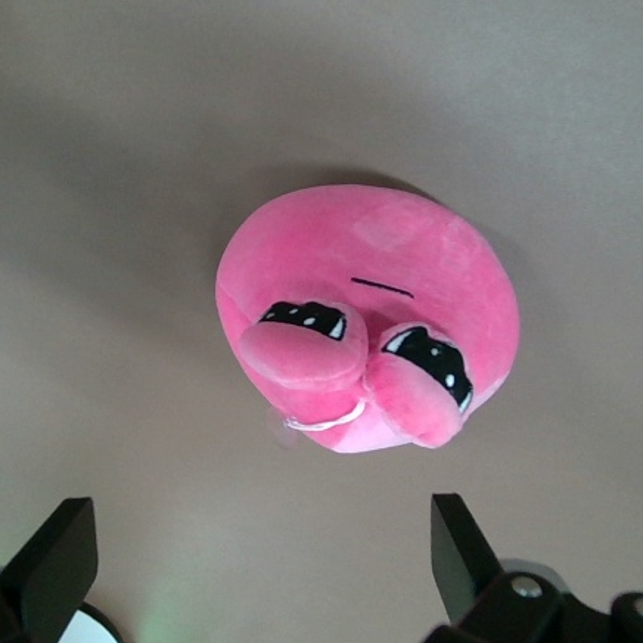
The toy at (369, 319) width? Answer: 17.8 cm
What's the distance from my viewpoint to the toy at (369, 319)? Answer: 28.8 cm
